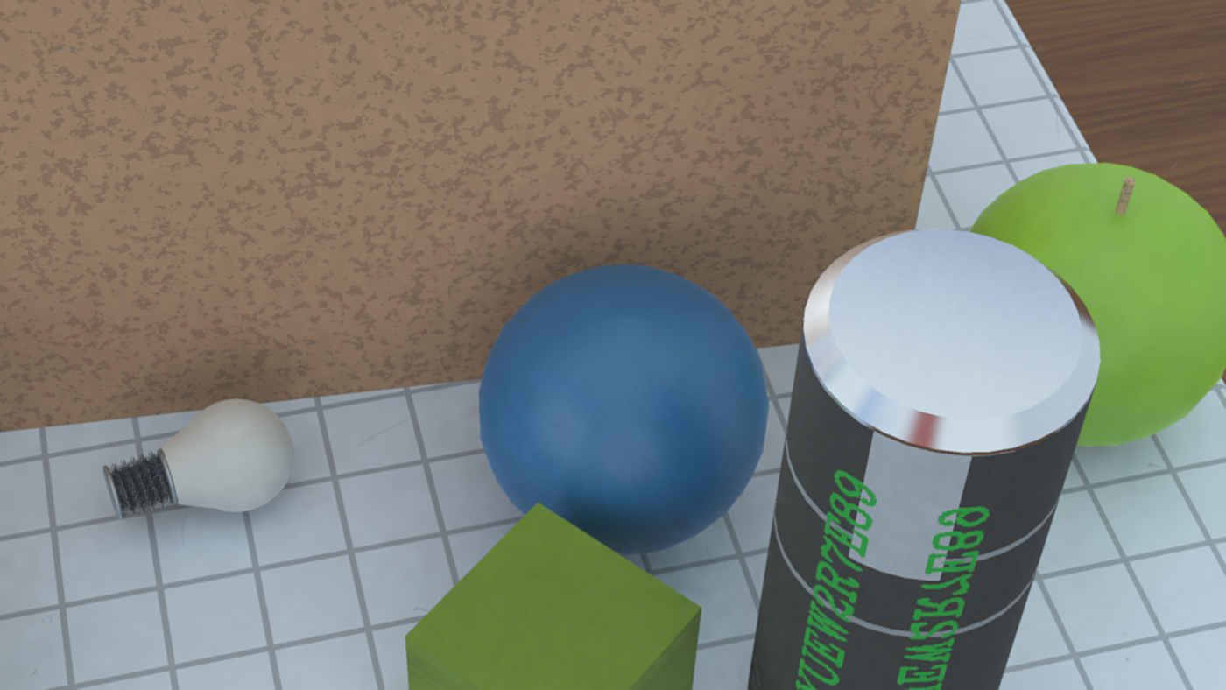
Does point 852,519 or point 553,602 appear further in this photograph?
point 553,602

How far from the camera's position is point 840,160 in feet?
1.663

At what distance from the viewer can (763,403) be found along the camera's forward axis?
486 mm

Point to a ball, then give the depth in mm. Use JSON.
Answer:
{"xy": [624, 406], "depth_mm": 463}

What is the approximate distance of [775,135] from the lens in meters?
0.497

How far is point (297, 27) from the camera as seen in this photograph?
448 millimetres

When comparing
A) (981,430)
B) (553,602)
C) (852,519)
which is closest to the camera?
(981,430)

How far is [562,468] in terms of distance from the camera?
46.8 centimetres

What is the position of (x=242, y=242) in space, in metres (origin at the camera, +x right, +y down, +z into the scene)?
(-0.085, -0.024, 0.493)

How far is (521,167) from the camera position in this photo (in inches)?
19.31

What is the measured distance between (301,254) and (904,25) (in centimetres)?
14.7

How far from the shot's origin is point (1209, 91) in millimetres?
1870

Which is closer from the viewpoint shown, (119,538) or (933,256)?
(933,256)

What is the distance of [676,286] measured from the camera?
0.482 m

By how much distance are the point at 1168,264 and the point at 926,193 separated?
4.32 inches

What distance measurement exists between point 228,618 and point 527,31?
0.497 ft

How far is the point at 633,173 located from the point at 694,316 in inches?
1.66

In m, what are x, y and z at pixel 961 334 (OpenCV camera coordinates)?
(0.061, -0.002, 0.380)
